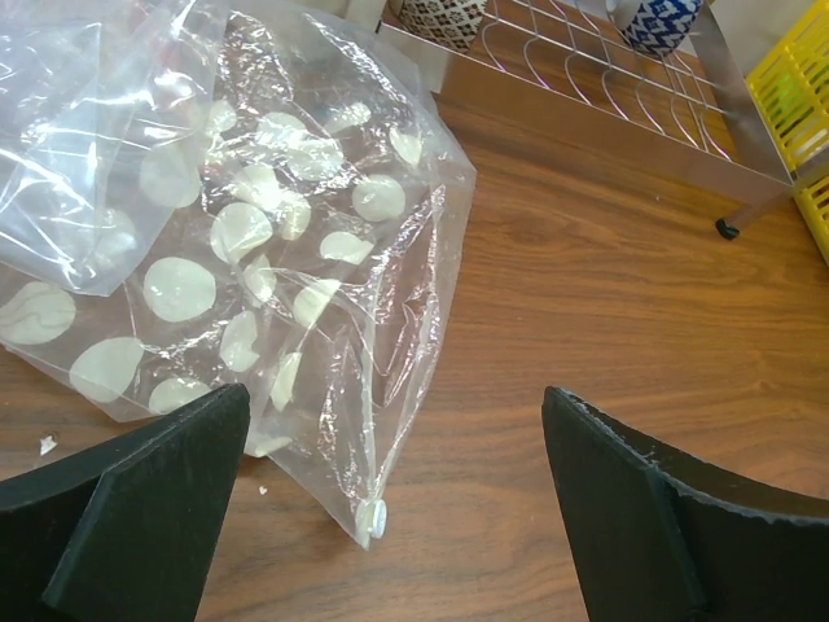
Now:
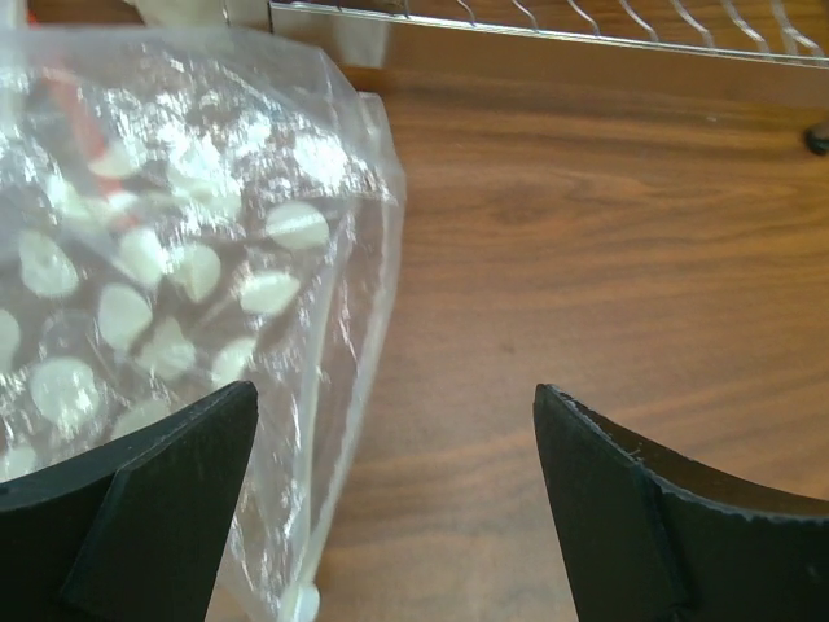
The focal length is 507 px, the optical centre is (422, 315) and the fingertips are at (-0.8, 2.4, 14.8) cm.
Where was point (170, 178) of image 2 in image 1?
[285, 132]
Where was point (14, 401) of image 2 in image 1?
[127, 291]
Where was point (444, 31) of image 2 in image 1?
[488, 70]
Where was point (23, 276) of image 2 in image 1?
[142, 185]
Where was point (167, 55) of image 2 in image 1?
[318, 26]
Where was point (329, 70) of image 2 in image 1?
[420, 80]
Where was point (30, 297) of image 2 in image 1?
[146, 204]
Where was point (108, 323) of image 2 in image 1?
[222, 237]
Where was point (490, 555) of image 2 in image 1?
[515, 506]
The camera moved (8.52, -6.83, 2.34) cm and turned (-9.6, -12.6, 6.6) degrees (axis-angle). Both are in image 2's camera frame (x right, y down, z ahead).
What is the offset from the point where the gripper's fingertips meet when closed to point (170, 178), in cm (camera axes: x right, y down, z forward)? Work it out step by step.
In image 1: (285, 132)
Lens distortion: small
Without the rotation = (285, 132) rotated by (9.6, 12.6, -6.6) degrees = (368, 50)
Shift in x = 368 − 170 = 198 px
Pixels from centre = 368 − 422 = -54 px
Depth = (focal length × move right − pixels from centre × move ahead) ÷ shift = (507 × 8.52 − (-54) × 2.34) ÷ 198 = (4319.64 − (-126.36)) ÷ 198 = 4446 ÷ 198 = 22.5 cm
Right of the camera ≈ -11.3 cm
Down from the camera ≈ -6.2 cm
From the fingertips = (right, down, depth) − fingertips = (-11.3, -6.2, 22.5) − (-0.8, 2.4, 14.8) = (-10.5, -8.6, 7.7) cm
If I closed now, would that point be between the fingertips? no
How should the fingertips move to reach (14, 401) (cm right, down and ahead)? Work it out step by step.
In image 1: (127, 291)
Lens distortion: small
Without the rotation = (127, 291) rotated by (9.6, 12.6, -6.6) degrees = (252, 236)
Shift in x = 252 − 14 = 238 px
Pixels from centre = 252 − 422 = -170 px
Depth = (focal length × move right − pixels from centre × move ahead) ÷ shift = (507 × 8.52 − (-170) × 2.34) ÷ 238 = (4319.64 − (-397.8)) ÷ 238 = 4717.44 ÷ 238 = 19.8 cm
Right of the camera ≈ -16.2 cm
Down from the camera ≈ 3.4 cm
From the fingertips = (right, down, depth) − fingertips = (-16.2, 3.4, 19.8) − (-0.8, 2.4, 14.8) = (-15.4, 1.0, 5.0) cm
If I closed now, would that point be between the fingertips? no
